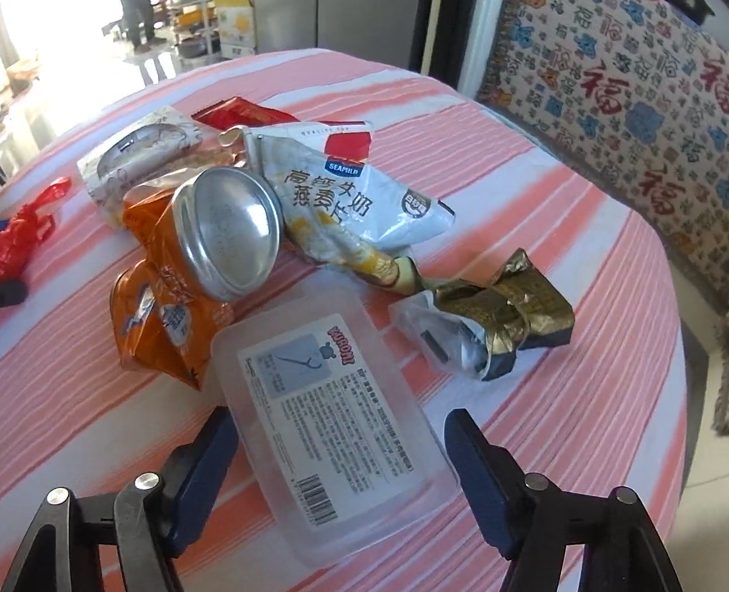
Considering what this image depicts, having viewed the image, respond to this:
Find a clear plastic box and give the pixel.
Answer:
(326, 411)

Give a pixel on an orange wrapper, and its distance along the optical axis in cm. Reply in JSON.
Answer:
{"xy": [156, 325], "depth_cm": 10.0}

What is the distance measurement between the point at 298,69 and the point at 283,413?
35.8cm

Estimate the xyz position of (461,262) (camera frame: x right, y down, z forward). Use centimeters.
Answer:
(5.2, -1.8, 17.4)

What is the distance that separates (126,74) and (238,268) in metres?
3.44

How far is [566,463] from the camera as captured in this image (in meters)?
0.12

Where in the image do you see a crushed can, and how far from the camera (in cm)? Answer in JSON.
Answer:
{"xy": [228, 235], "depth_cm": 10.7}

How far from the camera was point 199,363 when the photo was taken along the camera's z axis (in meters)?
0.10

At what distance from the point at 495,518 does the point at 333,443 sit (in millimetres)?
52

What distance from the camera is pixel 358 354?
0.364 feet

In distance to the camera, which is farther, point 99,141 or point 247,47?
point 247,47

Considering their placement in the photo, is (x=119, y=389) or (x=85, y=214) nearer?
(x=119, y=389)

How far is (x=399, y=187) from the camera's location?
0.14 m

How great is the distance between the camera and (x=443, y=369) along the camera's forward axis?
12.4 centimetres

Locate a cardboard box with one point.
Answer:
[235,22]

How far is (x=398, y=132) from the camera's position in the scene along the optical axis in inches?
9.39

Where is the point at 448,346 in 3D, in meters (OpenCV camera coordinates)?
(0.031, 0.018, 0.121)

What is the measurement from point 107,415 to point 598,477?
0.758 feet

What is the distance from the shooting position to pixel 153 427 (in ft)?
0.37

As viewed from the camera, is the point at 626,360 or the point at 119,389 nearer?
the point at 119,389

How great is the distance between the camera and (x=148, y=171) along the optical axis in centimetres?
15.9

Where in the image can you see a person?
(134,1)

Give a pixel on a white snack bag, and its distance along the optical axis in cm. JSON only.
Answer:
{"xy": [336, 197], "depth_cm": 12.9}
